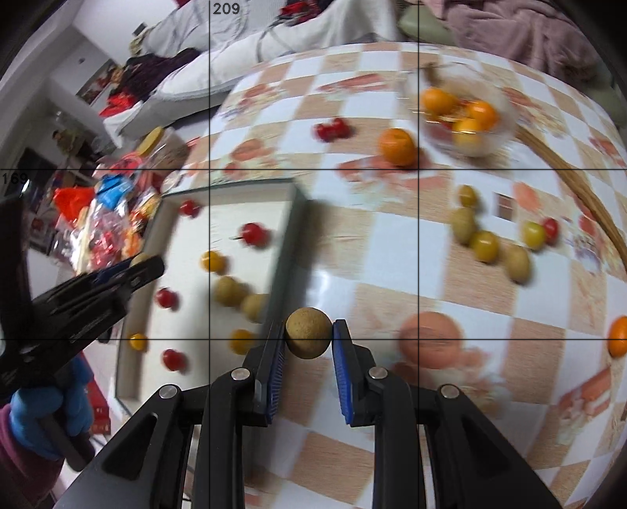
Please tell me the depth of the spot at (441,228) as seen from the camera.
17.6 cm

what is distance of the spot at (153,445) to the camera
3.6 cm

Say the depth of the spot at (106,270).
15.1 cm

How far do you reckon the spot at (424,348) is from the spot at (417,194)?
12.7 cm

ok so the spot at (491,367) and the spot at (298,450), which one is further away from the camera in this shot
the spot at (298,450)

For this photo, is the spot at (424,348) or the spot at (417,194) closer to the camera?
the spot at (424,348)

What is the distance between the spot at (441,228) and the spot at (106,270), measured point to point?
28.5 cm

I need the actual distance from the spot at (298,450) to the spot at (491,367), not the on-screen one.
16.5 cm

